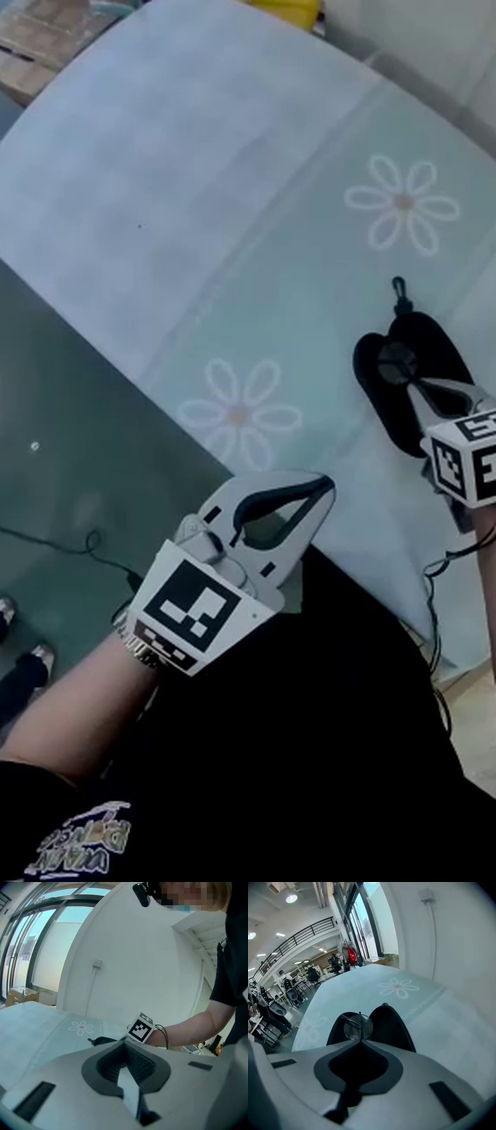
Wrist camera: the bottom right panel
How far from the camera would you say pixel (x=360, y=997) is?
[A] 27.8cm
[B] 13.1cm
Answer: [A] 27.8cm
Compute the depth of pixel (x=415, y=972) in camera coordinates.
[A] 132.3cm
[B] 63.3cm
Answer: [B] 63.3cm
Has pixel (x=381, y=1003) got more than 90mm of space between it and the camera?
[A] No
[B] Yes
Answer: [B] Yes
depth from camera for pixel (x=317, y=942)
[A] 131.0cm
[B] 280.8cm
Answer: [B] 280.8cm
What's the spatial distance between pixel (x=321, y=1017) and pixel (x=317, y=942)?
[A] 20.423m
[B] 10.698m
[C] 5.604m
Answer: [C] 5.604m
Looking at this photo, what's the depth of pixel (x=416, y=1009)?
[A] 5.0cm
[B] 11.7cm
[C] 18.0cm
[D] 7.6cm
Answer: [C] 18.0cm
